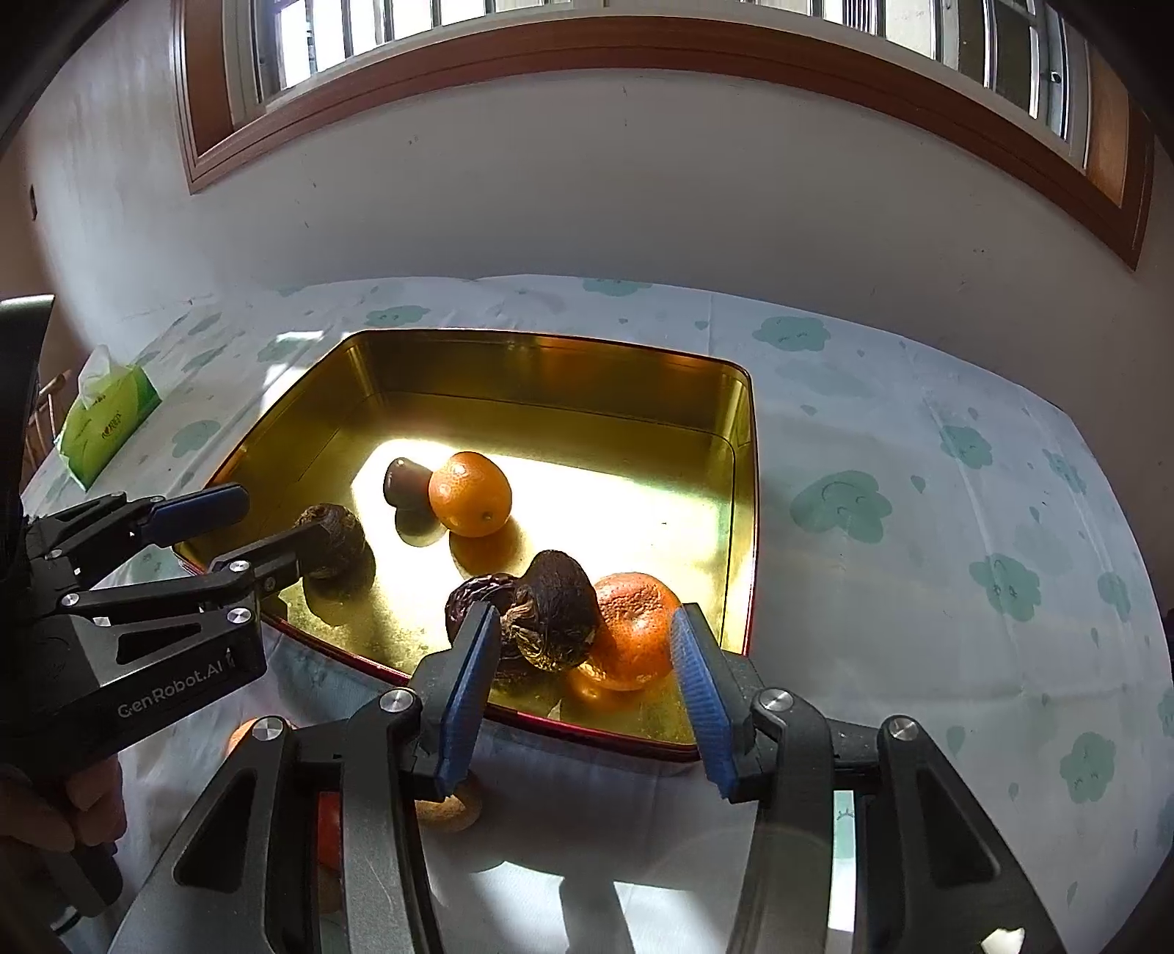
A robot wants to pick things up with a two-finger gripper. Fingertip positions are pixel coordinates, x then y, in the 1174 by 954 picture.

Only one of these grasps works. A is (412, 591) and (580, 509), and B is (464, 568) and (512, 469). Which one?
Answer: B

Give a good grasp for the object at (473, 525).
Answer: [[417, 533], [535, 493]]

